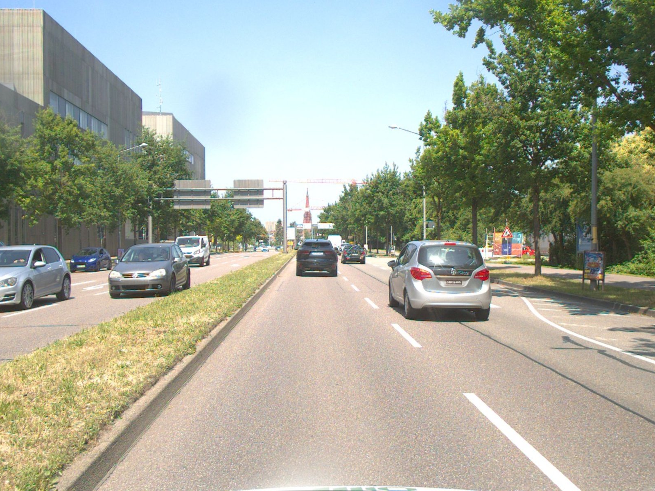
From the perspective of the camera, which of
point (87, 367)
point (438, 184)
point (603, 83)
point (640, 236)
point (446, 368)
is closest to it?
point (87, 367)

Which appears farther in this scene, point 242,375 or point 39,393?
point 242,375

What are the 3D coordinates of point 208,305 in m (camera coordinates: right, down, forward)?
(-2.39, 1.14, 13.28)

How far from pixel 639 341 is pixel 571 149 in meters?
14.7

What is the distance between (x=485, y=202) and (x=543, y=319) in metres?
23.1

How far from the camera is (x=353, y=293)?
1987 centimetres

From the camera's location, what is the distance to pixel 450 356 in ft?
29.4

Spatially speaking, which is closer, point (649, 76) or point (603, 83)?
point (649, 76)

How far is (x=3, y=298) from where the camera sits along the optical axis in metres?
15.1

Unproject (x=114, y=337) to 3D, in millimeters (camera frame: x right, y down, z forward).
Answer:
(-2811, 1164, 8747)

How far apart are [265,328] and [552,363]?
512cm

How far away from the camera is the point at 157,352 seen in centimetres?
781

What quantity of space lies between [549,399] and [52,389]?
15.3ft

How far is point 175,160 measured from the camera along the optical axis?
241 ft

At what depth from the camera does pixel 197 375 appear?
24.9 feet

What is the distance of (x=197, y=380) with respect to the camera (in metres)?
7.30

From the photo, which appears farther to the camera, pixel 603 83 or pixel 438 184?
pixel 438 184

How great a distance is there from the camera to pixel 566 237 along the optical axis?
45963mm

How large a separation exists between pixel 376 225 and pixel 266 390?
234ft

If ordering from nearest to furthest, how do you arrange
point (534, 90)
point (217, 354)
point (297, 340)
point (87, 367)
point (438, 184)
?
point (87, 367) → point (217, 354) → point (297, 340) → point (534, 90) → point (438, 184)

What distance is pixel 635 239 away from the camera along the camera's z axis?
34379 mm

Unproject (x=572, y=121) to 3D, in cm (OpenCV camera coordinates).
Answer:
(912, -442, 2458)

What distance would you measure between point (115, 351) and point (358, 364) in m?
2.95
